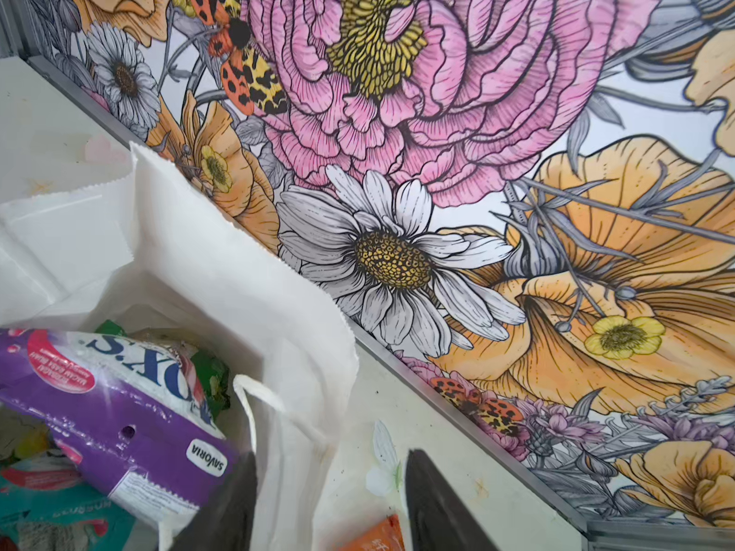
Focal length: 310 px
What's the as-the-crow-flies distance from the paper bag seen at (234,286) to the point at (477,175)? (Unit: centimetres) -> 25.1
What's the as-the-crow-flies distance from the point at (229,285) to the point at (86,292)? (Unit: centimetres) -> 7.0
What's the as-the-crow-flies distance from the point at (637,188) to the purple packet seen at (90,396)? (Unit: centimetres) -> 38.9
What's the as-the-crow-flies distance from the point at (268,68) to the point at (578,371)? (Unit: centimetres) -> 48.3
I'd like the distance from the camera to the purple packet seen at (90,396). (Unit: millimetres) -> 120
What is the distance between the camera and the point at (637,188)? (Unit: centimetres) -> 28.0
